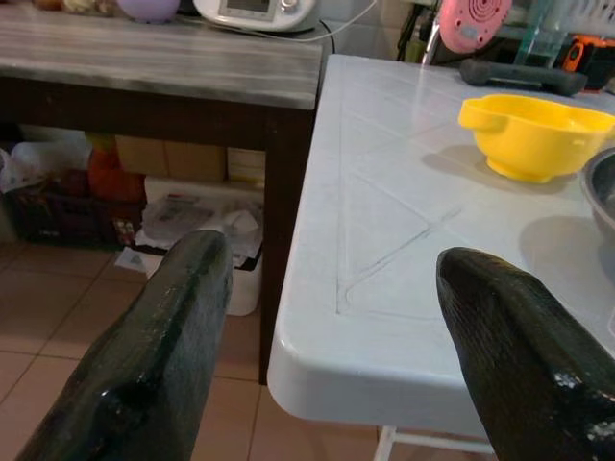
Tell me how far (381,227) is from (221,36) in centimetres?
70.4

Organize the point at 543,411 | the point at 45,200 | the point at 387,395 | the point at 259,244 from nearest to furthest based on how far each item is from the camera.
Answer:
the point at 543,411 → the point at 387,395 → the point at 259,244 → the point at 45,200

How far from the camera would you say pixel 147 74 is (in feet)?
1.695

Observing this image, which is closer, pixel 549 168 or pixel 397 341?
pixel 397 341

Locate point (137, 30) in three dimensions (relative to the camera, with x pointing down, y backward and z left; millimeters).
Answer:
(-397, -771, 348)

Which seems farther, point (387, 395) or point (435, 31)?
point (435, 31)

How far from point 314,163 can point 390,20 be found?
91.5cm

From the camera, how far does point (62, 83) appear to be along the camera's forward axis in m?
0.519

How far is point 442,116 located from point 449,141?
0.293 ft

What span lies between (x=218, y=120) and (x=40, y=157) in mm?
917

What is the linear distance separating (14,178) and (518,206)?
131.0 cm

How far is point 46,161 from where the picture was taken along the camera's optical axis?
1.165 meters

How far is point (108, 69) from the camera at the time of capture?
0.519m

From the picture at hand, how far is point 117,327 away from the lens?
2.56 inches

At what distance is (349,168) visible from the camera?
13.00 inches

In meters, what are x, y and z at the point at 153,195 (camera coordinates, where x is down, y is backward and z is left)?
(-0.096, -1.100, 0.451)

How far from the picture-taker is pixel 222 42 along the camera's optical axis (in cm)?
74.6

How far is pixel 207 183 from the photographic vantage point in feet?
3.592

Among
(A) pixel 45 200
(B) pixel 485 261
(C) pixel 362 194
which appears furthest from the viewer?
(A) pixel 45 200

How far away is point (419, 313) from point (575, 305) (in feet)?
0.306

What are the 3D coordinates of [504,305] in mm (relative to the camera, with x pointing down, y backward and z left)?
(14, -73, -36)

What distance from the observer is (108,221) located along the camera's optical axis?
1.195m

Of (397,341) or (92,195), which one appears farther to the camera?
(92,195)
